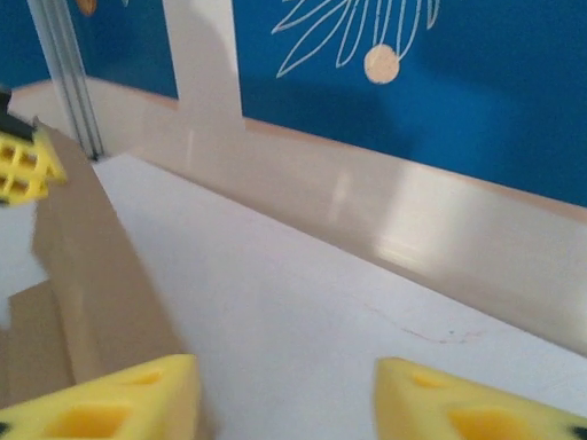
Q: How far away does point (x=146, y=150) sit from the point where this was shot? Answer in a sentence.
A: The depth of point (x=146, y=150) is 29.3 inches.
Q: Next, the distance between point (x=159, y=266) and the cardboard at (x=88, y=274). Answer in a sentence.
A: The 3D distance between point (x=159, y=266) and the cardboard at (x=88, y=274) comes to 11.5 inches.
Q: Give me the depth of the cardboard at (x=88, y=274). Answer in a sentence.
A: The distance from the camera to the cardboard at (x=88, y=274) is 9.1 inches.
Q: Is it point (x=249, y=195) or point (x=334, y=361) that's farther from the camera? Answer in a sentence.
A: In terms of distance to the camera, between point (x=249, y=195) and point (x=334, y=361) the larger belongs to point (x=249, y=195).
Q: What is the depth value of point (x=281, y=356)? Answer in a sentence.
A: Seen from the camera, point (x=281, y=356) lies at a depth of 16.0 inches.
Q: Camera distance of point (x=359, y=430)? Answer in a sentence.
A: The distance from the camera to point (x=359, y=430) comes out to 13.6 inches.
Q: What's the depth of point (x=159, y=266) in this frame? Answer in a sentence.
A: Point (x=159, y=266) sits 20.4 inches from the camera.
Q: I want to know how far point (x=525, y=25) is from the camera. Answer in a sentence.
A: The distance from the camera to point (x=525, y=25) is 13.1 inches.
